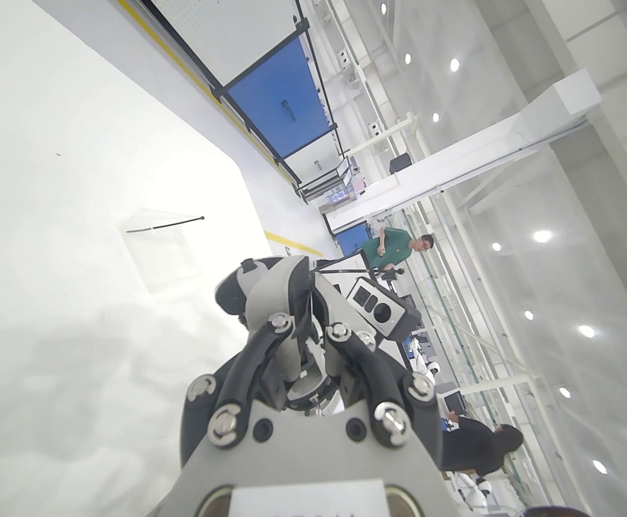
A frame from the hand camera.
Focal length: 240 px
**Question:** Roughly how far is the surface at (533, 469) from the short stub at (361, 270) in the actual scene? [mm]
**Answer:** 5883 mm

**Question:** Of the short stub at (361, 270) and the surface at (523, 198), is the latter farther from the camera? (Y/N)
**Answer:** Y

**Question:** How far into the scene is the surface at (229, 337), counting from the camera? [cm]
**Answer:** 35.7 cm

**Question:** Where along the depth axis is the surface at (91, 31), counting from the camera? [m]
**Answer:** 0.987 m

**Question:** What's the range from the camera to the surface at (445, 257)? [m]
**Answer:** 4.773 m

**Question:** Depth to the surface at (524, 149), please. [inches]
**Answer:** 104.4 in

